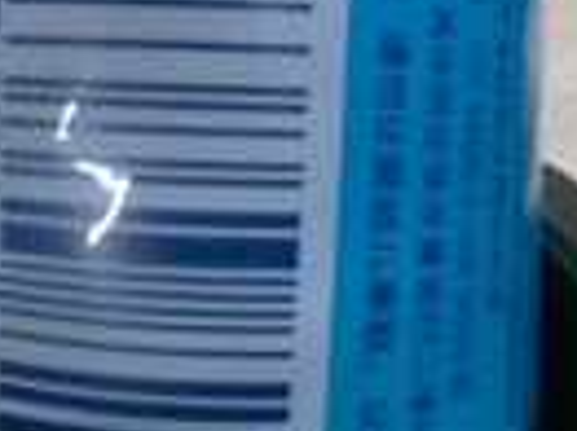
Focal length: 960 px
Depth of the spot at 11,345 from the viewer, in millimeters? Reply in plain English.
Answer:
62 millimeters or so.
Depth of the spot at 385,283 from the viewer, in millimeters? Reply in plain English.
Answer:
67 millimeters or so.
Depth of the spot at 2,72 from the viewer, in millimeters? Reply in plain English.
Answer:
59 millimeters or so.
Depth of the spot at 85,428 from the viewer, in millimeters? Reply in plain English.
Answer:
62 millimeters or so.
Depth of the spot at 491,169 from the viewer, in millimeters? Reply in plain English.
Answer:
71 millimeters or so.
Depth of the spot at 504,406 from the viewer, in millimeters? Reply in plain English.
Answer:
76 millimeters or so.
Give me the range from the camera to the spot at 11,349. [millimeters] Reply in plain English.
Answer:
The camera is 62 millimeters from the spot at 11,349.
